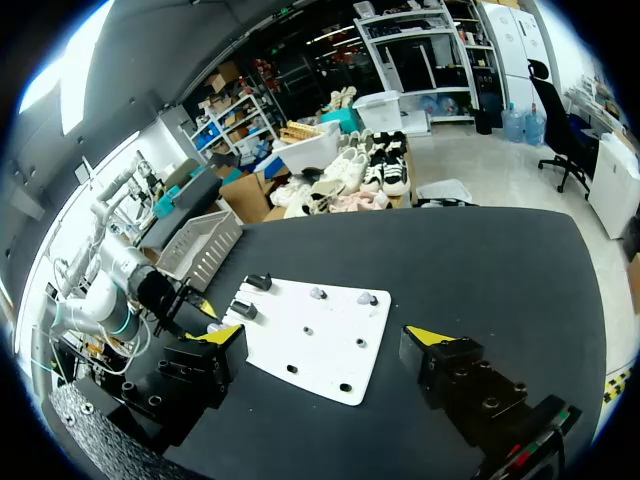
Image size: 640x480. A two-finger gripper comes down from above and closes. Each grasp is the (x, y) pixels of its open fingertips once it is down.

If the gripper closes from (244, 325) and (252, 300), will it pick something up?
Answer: Yes

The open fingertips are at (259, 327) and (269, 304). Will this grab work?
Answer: No

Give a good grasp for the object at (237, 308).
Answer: [[241, 325], [253, 299]]

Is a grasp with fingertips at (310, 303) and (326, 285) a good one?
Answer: Yes

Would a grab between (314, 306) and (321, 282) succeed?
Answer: Yes

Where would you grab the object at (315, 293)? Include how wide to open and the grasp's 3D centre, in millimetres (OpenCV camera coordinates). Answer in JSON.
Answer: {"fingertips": [[315, 304], [322, 284]], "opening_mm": 36, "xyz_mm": [-9, 66, 319]}

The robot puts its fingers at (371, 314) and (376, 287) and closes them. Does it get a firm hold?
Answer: Yes

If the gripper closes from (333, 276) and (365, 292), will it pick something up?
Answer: No

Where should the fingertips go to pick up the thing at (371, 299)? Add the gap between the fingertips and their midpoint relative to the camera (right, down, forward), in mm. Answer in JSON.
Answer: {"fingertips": [[367, 316], [369, 283]], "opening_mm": 50, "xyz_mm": [60, 66, 278]}

